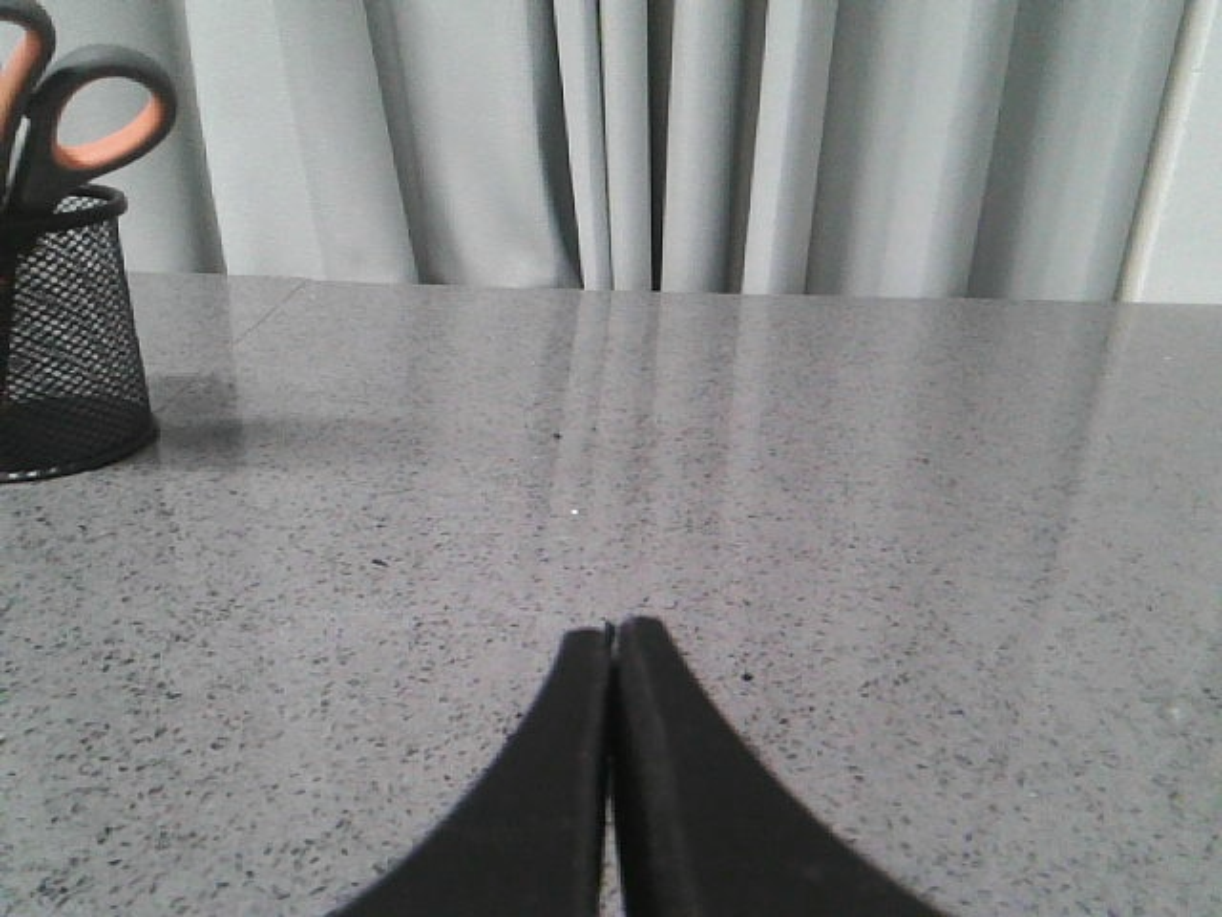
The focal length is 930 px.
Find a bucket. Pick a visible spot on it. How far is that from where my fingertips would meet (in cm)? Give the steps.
Where the fingertips would meet: at (623, 692), depth: about 11.7 cm
Bucket: at (65, 335), depth: about 34.7 cm
Forward = object depth - fingertip depth = 34.7 - 11.7 = 23.0 cm
Right of the fingertips: about -20.4 cm
Down from the fingertips: about -7.0 cm
Distance = sqrt(forward^2 + right^2 + down^2) = sqrt(23.0^2 + (-20.4)^2 + (-7.0)^2) = 31.5 cm
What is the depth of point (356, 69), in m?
0.600
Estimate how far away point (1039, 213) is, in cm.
66.5
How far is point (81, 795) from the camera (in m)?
0.215
